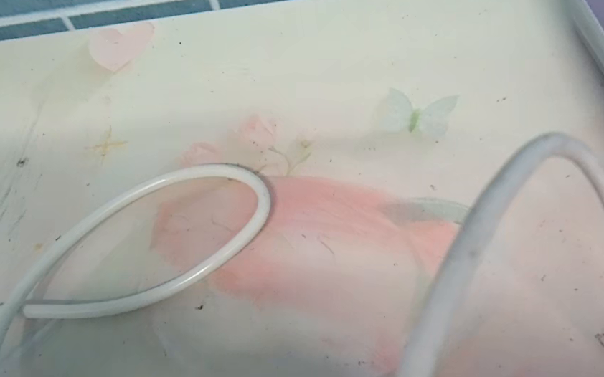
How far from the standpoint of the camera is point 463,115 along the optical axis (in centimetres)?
26.3

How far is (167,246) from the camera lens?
24.7 cm

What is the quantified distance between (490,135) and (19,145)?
27.9 cm

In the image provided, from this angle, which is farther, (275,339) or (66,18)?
(66,18)

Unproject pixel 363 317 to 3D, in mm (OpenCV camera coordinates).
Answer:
(27, 53, 205)

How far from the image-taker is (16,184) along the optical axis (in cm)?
29.5

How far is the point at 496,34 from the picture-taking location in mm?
294

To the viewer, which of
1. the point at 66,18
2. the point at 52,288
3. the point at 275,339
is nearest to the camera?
the point at 275,339

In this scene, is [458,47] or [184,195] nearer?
[184,195]

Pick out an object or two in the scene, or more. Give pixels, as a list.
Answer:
- white cable [411, 359]

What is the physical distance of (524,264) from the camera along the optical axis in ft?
0.679

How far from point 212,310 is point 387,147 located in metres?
0.119

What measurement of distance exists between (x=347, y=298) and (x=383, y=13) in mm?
182

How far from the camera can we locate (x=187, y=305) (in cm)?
22.5

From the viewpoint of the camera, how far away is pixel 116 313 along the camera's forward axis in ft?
0.753

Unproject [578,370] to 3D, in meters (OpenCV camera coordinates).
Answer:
(0.107, 0.066, 0.177)

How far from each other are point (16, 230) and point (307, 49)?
0.644 feet

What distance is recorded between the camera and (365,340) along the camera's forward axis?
7.83 inches
